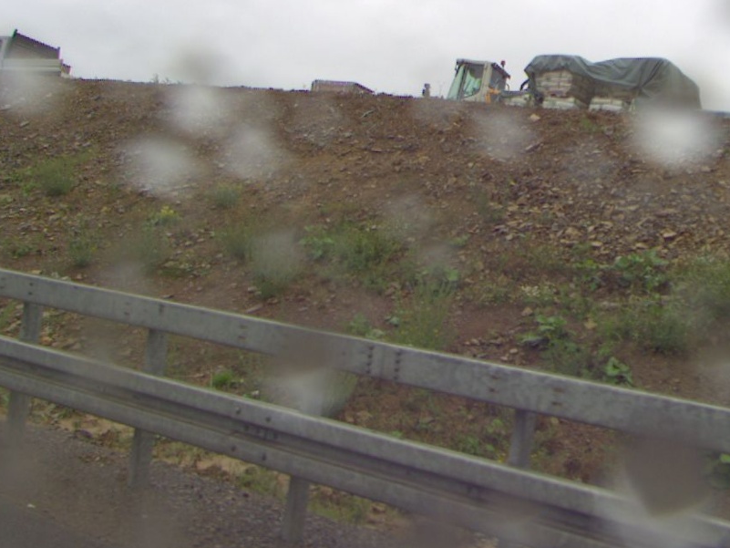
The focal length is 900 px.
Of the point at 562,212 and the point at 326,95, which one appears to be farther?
the point at 326,95

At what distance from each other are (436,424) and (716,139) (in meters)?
7.75

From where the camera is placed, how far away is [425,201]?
13.9 meters

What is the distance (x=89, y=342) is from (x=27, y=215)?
6309mm

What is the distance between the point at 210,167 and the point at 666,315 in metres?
10.1

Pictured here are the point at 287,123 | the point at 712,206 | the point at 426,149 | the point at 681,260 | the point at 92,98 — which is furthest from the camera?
the point at 92,98

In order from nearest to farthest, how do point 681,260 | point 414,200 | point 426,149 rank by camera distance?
point 681,260 → point 414,200 → point 426,149

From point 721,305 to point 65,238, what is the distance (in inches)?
414

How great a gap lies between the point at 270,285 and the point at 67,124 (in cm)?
1147

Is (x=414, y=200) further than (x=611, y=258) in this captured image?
Yes

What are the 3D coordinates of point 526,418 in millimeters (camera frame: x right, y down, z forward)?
(778, 672, 4254)

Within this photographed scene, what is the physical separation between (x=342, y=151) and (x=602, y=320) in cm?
813

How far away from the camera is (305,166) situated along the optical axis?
53.7 feet

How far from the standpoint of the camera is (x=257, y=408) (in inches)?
349

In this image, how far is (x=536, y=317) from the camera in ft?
32.6

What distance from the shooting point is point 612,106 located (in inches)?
732

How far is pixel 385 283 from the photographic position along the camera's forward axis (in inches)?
449

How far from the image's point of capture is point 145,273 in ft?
43.5

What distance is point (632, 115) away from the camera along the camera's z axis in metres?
15.5

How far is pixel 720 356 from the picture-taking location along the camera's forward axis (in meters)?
8.52

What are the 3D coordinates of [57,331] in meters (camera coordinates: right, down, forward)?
(-3.74, 0.69, 11.70)

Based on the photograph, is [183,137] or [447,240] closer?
[447,240]

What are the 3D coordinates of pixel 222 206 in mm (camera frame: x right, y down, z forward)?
(-2329, -1076, 15460)
